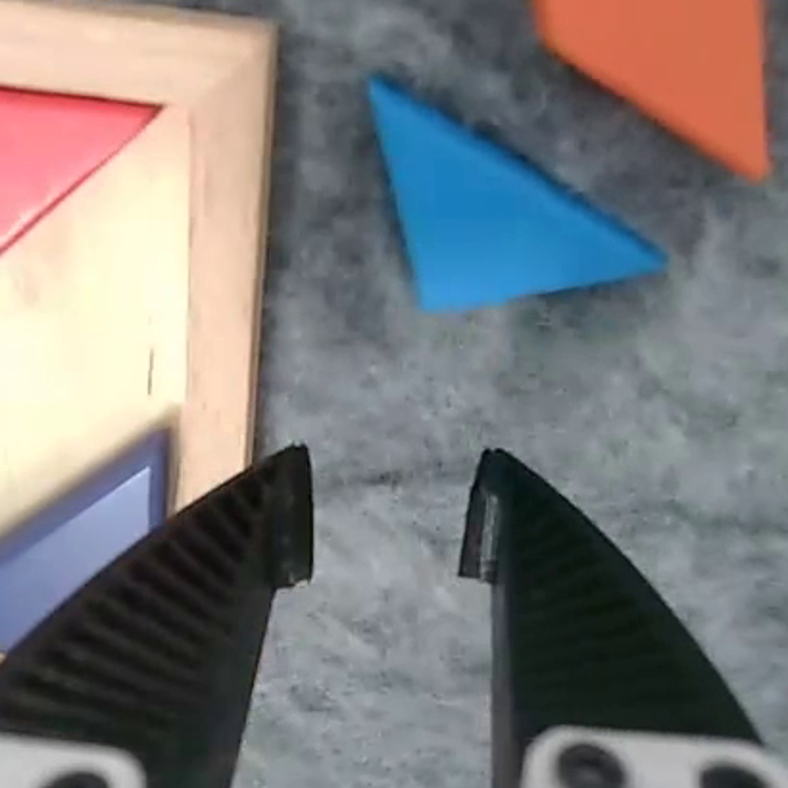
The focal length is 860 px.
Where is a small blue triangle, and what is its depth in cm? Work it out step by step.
Location: (496, 235)
Edge pixels: (438, 310), (523, 162)
Size in pixels = sqrt((523 - 438)**2 + (310 - 162)**2) = 171 px
Actual size ~ 2.4 cm
Distance from the camera = focal length * actual size / size in pixels = 860 * 2.4 / 171 = 12.1 cm
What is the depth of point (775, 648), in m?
0.165
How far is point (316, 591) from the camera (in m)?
0.159
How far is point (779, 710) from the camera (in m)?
0.172
